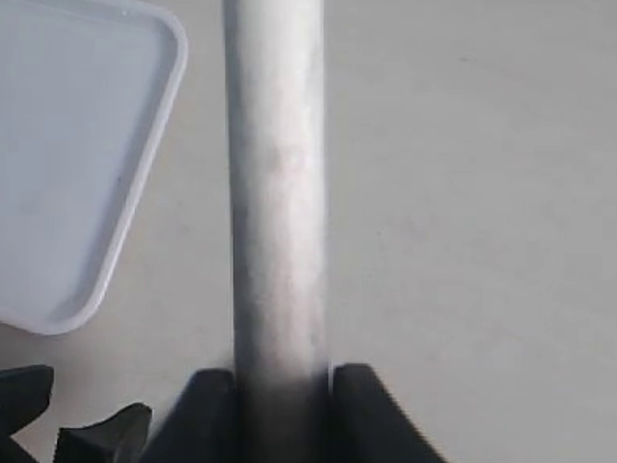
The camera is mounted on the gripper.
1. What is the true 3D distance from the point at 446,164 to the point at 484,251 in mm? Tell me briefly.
Somewhere around 49 millimetres.
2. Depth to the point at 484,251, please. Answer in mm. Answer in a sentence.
It's roughly 399 millimetres from the lens.
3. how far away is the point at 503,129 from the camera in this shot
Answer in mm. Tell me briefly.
About 410 millimetres from the camera.
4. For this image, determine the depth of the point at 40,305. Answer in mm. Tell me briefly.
429 millimetres.
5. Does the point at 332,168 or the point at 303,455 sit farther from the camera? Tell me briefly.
The point at 332,168.
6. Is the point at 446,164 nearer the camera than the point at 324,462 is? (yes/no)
No
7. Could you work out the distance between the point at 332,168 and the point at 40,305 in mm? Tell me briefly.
Around 178 millimetres.
